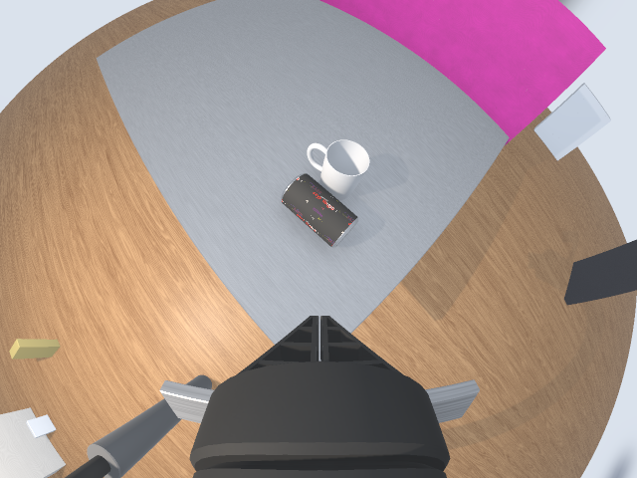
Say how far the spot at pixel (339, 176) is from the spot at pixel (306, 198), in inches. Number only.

2.5

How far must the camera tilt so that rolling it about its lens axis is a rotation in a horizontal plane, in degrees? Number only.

19

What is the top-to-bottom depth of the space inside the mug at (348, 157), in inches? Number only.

3.6

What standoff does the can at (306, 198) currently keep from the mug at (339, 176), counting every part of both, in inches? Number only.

0.3

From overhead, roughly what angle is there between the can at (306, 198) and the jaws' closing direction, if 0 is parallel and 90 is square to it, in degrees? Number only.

42

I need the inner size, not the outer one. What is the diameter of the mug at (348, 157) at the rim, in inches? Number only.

2.7

